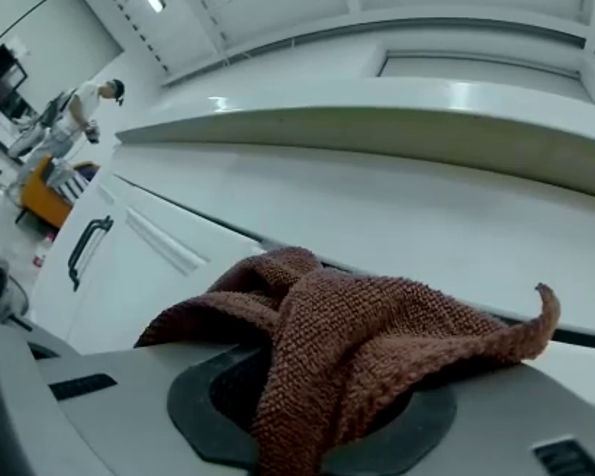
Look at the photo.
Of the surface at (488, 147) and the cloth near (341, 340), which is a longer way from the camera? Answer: Farther: the surface at (488, 147)
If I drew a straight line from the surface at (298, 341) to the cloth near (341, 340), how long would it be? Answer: They're about 15mm apart.
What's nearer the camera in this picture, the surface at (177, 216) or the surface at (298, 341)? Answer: That would be the surface at (298, 341).
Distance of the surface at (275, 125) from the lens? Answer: The depth is 182mm.
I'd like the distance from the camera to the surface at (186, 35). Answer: It's roughly 2093mm from the lens.
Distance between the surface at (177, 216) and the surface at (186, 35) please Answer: That's roughly 3577mm.
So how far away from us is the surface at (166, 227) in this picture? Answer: Approximately 217mm.
